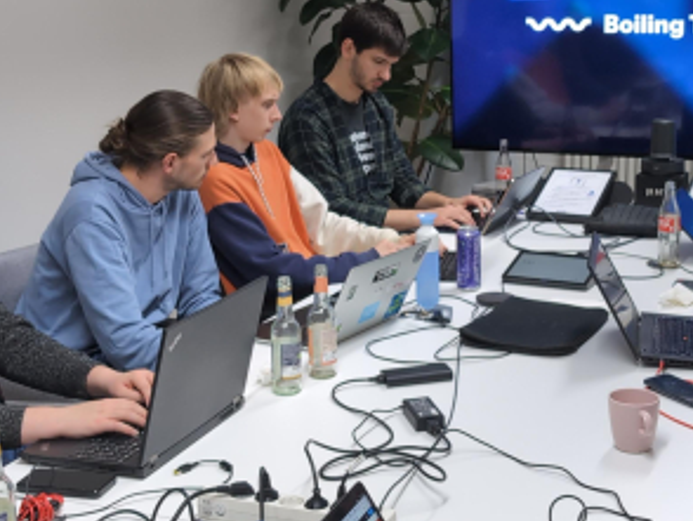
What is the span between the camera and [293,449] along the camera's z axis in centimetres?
214

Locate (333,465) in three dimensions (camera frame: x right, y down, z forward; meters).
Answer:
(-0.02, 0.35, 2.06)

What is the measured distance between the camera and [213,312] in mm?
2087

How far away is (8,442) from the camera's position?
2.18 m

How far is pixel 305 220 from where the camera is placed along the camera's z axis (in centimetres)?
371

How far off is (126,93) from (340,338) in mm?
2156

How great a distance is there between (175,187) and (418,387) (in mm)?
815

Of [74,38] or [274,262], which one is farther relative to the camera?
[74,38]

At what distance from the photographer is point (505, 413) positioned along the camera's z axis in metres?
2.29

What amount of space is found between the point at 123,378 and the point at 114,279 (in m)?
0.40

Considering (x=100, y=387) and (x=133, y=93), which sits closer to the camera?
(x=100, y=387)

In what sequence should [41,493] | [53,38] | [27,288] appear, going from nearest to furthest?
[41,493]
[27,288]
[53,38]

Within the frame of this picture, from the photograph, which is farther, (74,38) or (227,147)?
(74,38)

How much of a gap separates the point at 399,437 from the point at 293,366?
35cm

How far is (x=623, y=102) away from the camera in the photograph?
4.35 meters

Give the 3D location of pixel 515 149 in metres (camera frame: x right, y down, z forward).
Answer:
(0.65, -0.43, 4.56)

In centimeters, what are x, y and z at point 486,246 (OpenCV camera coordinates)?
(43, -4, 359)

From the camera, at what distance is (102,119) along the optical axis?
4.41 metres

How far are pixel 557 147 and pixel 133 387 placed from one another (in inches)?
101

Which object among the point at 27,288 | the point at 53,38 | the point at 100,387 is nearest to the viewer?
the point at 100,387

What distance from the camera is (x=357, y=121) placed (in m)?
4.11

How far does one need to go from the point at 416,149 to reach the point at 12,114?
74.6 inches

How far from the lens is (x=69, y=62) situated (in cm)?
421
